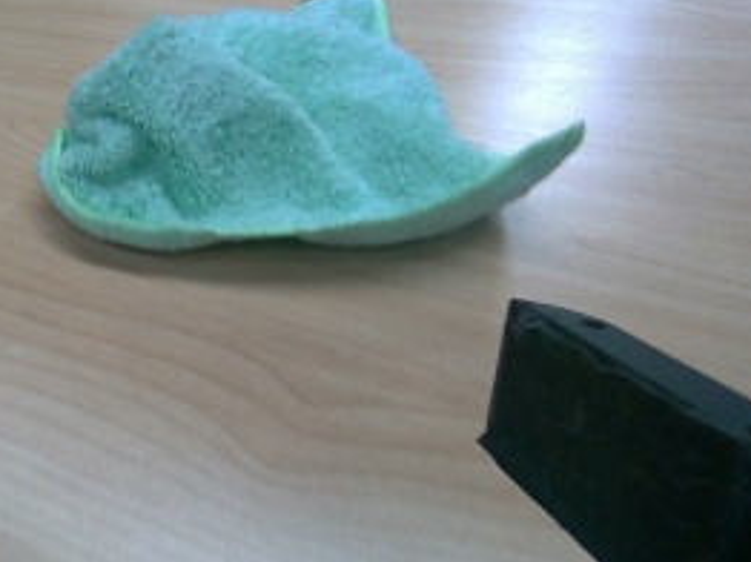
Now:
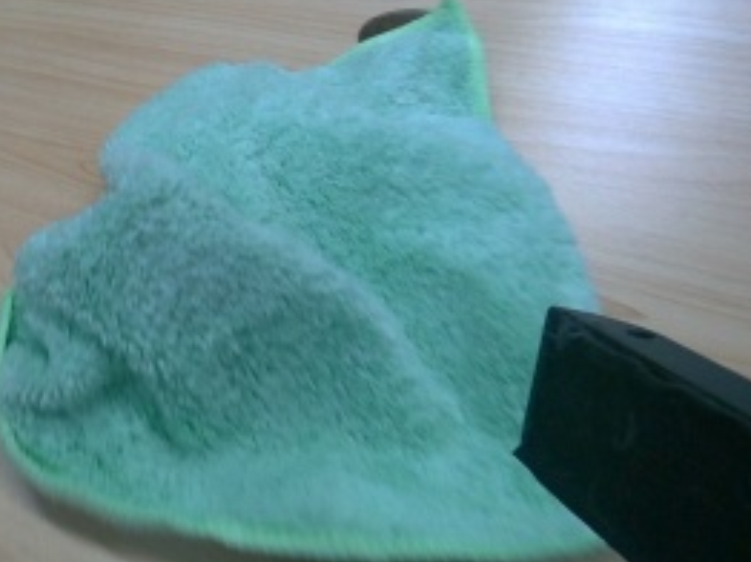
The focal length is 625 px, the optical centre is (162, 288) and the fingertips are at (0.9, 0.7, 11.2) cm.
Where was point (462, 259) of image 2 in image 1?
[365, 96]
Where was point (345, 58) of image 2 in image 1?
[288, 11]
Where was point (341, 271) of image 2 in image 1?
[286, 94]
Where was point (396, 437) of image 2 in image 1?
[326, 201]
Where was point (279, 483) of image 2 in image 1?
[249, 225]
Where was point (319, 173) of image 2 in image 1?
[271, 54]
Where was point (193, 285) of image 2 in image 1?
[192, 89]
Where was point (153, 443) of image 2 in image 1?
[166, 201]
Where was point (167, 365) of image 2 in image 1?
[177, 137]
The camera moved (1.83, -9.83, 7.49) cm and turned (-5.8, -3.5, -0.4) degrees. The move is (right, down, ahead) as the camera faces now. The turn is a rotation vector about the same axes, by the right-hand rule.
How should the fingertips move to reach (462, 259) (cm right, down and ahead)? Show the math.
Match in image 1: (365, 96)
Lens distortion: small
Corrected for the turn = (365, 96) rotated by (5.8, 3.5, 0.4) degrees = (418, 21)
Disparity in y = 21 - 259 = -238 px
Pixels from centre = 21 - 288 = -267 px
Depth = (focal length * move down - pixels from centre * move ahead) / disparity = (625 * (-9.83) - (-267) * 7.49) / (-238) = (-6143.75 - (-1999.83)) / (-238) = -4143.92 / (-238) = 17.4 cm
Right of the camera = (x - centre x) * depth / focal length = (462 - 162) * 17.4 / 625 = 8.4 cm
Down from the camera = (y - centre y) * depth / focal length = (259 - 288) * 17.4 / 625 = -0.8 cm
Offset = (right, down, depth) - fingertips = (8.4, -0.8, 17.4) - (0.9, 0.7, 11.2) = (7.5, -1.5, 6.2) cm
Would closing now pinch that exact spot? no
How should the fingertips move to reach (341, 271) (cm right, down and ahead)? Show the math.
Match in image 1: (286, 94)
Lens distortion: small
Corrected for the turn = (286, 94) rotated by (5.8, 3.5, 0.4) degrees = (333, 20)
Disparity in y = 20 - 271 = -251 px
Pixels from centre = 20 - 288 = -268 px
Depth = (focal length * move down - pixels from centre * move ahead) / disparity = (625 * (-9.83) - (-268) * 7.49) / (-251) = (-6143.75 - (-2007.32)) / (-251) = -4136.43 / (-251) = 16.5 cm
Right of the camera = (x - centre x) * depth / focal length = (341 - 162) * 16.5 / 625 = 4.7 cm
Down from the camera = (y - centre y) * depth / focal length = (271 - 288) * 16.5 / 625 = -0.4 cm
Offset = (right, down, depth) - fingertips = (4.7, -0.4, 16.5) - (0.9, 0.7, 11.2) = (3.8, -1.1, 5.3) cm
Would closing now pinch that exact spot? no
